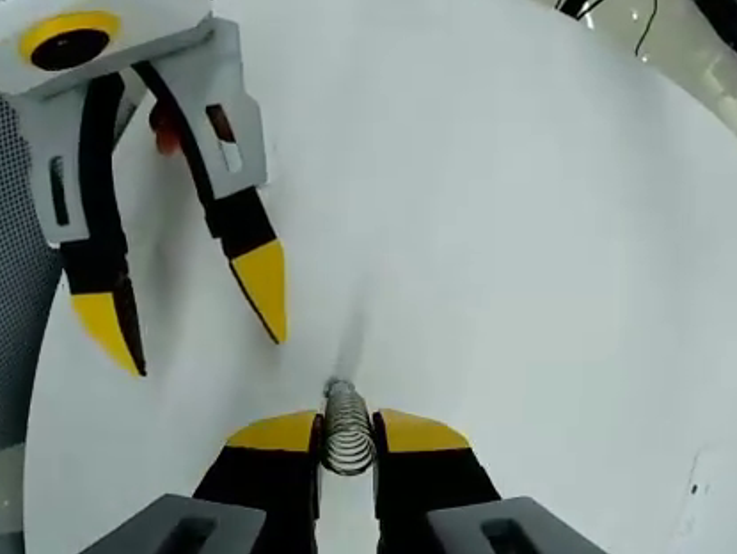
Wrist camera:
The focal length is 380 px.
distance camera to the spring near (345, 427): 4 in
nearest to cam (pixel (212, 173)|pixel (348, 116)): Pixel (212, 173)
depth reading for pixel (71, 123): 4 in
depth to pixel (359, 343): 8 in
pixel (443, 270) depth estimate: 9 in
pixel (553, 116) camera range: 11 in
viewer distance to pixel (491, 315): 9 in
